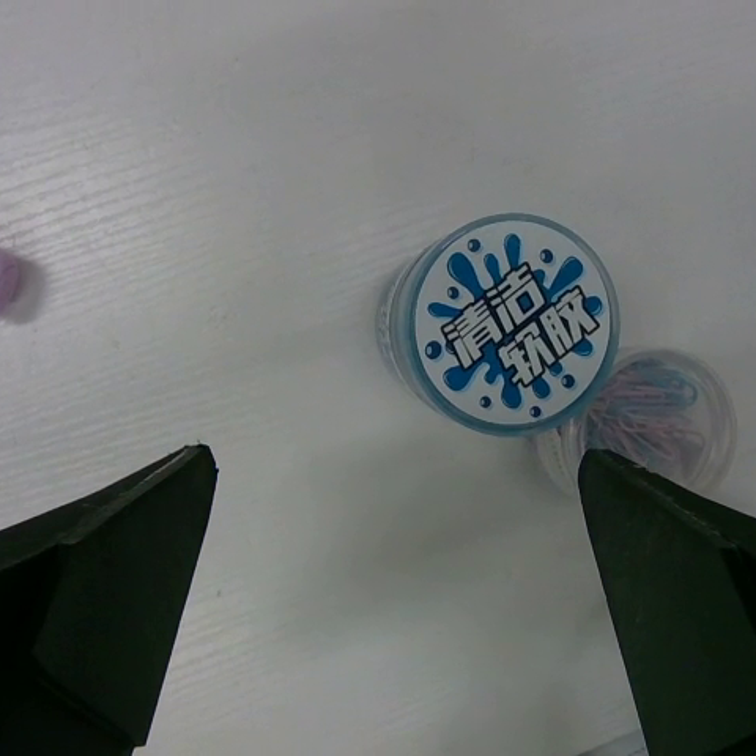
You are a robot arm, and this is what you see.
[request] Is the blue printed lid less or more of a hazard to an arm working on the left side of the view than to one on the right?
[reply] less
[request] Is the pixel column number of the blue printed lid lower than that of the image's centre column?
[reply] no
